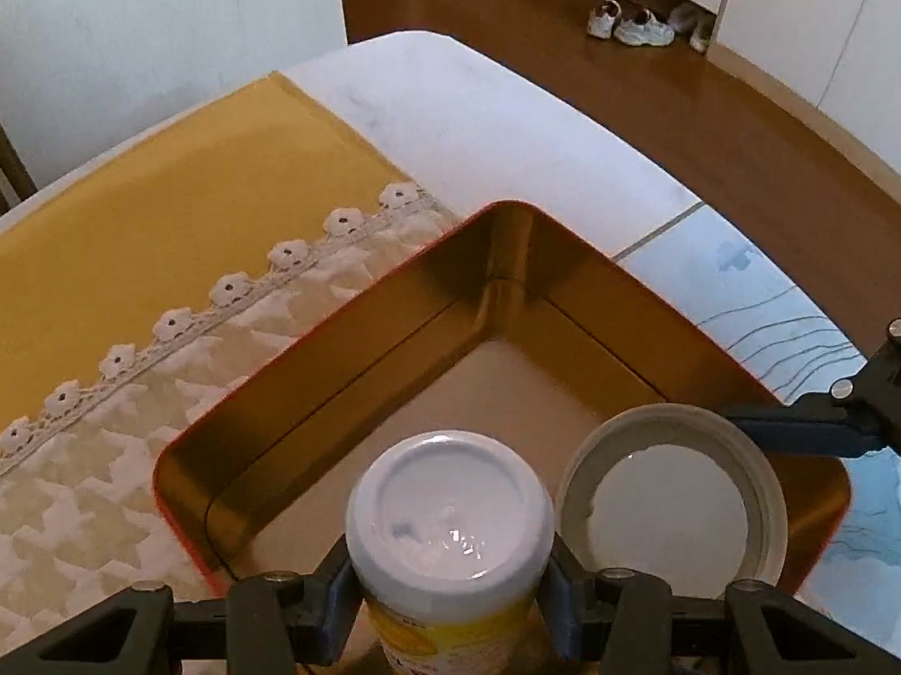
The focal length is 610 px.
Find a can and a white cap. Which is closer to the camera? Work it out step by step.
Can: at (672, 495), depth ≈ 17.0 cm
White cap: at (450, 510), depth ≈ 12.3 cm
Comparison: 12.3 < 17.0
Answer: white cap
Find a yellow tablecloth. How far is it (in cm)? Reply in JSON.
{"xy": [132, 220], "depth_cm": 31.3}
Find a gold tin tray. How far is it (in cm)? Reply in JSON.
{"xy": [374, 325], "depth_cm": 23.3}
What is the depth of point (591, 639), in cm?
9.9
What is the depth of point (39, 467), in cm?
24.5
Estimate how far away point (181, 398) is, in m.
0.263
